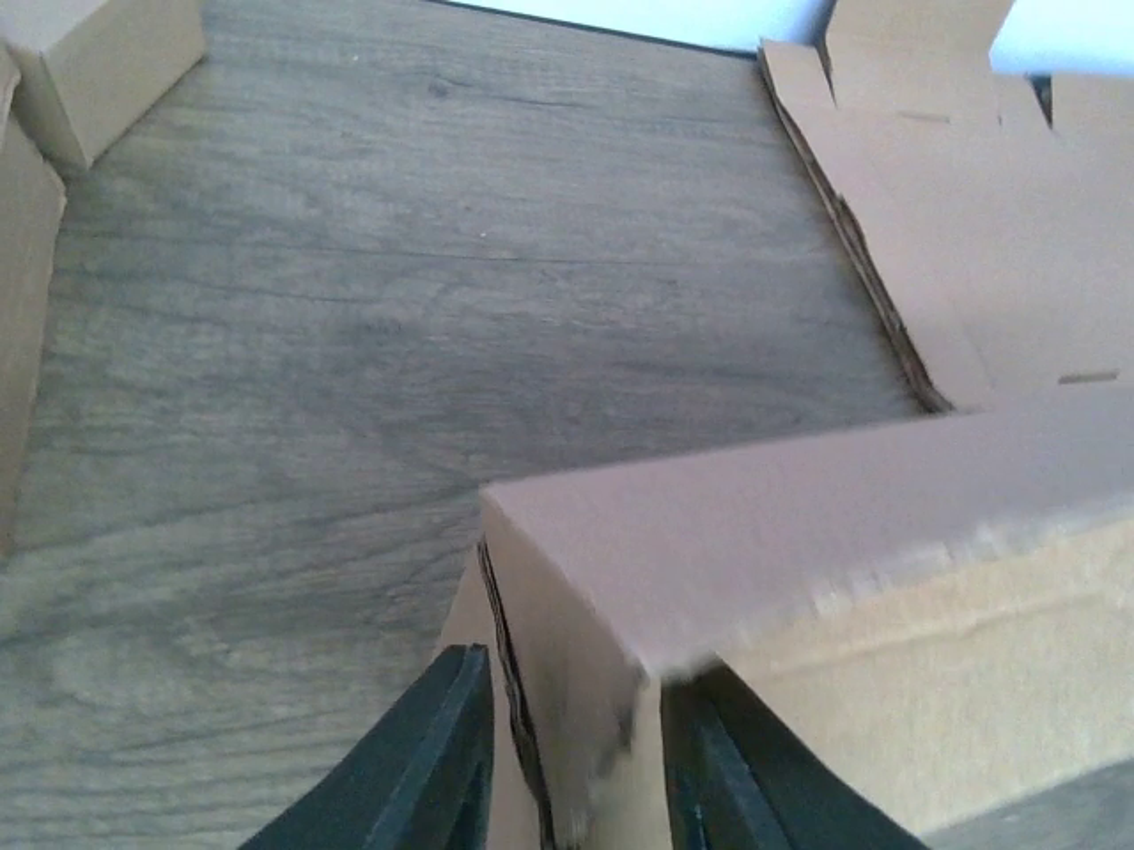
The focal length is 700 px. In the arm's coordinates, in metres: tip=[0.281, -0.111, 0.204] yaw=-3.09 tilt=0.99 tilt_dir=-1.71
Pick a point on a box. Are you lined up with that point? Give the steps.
Box: at (927, 532)
Spot straight below the gripper: (578, 683)
Offset right in the picture: about 0.061 m
Offset up in the picture: about 0.027 m
Picture right, in the arm's axes = (cos(yaw), sin(yaw)) = (cos(-3.09), sin(-3.09)) = (-0.999, -0.052)
Picture up, in the arm's axes = (-sin(yaw), cos(yaw)) = (0.052, -0.999)
Move = offset right * picture right + offset up * picture up = 0.061 * (-0.999, -0.052) + 0.027 * (0.052, -0.999) = (-0.060, -0.030) m
New position = tip + move = (0.281, -0.111) + (-0.060, -0.030) = (0.221, -0.141) m
Length of the move = sqrt((-0.060)^2 + (-0.030)^2) = 0.067 m
Lined up (within 0.02 m)? 0.067 >= 0.02, so no
